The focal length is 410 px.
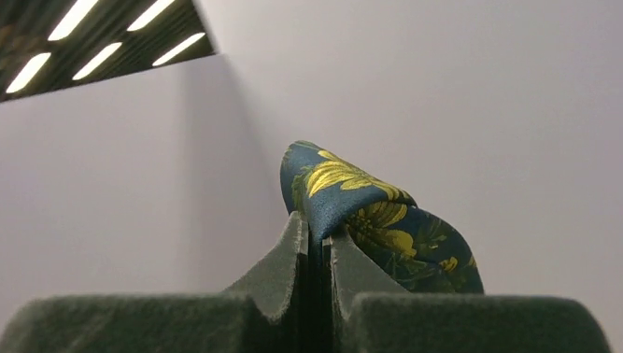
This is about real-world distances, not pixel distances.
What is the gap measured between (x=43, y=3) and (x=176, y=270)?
2390 millimetres

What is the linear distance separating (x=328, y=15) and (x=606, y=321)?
0.71 metres

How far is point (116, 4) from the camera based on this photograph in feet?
7.86

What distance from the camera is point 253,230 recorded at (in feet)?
2.68

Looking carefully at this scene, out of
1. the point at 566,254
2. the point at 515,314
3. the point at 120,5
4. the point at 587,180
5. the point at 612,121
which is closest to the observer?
the point at 515,314

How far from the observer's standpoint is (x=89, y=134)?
0.71 metres

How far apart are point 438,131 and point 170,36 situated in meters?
2.22

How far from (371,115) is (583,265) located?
435 mm

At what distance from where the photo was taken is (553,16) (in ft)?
1.88

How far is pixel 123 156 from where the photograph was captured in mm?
736

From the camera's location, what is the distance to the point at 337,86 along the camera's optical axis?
777 mm

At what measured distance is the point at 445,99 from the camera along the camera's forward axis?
68.1cm

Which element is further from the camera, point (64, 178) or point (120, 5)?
point (120, 5)

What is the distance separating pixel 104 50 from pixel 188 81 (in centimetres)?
211.5

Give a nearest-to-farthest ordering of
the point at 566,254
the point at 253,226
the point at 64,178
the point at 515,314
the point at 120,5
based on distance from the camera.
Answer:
1. the point at 515,314
2. the point at 566,254
3. the point at 64,178
4. the point at 253,226
5. the point at 120,5

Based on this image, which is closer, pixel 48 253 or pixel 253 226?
pixel 48 253

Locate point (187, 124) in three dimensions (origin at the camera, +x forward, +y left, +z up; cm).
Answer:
(78.4, 23.9, 10.0)

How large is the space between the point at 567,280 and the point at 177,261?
0.68m

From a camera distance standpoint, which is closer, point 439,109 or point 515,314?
point 515,314

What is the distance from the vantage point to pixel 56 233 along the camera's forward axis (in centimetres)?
68.9

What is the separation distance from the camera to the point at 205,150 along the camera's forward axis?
79.4 centimetres

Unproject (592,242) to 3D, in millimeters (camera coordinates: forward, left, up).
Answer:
(622, -442, -104)

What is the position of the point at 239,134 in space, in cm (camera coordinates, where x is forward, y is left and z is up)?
(82.5, 14.5, 8.6)
